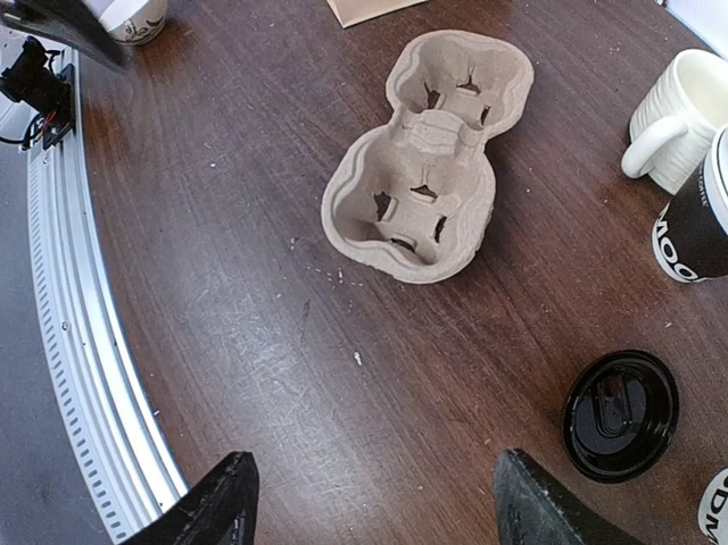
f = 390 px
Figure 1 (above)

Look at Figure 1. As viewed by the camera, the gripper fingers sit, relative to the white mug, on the left.
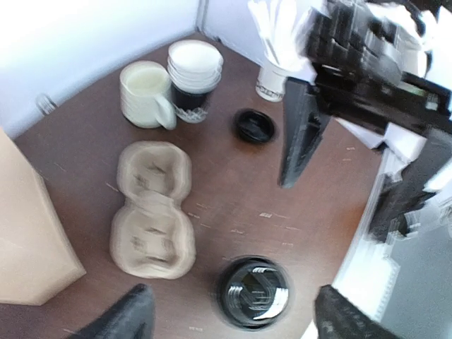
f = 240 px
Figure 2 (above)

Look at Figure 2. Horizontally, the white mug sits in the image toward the left.
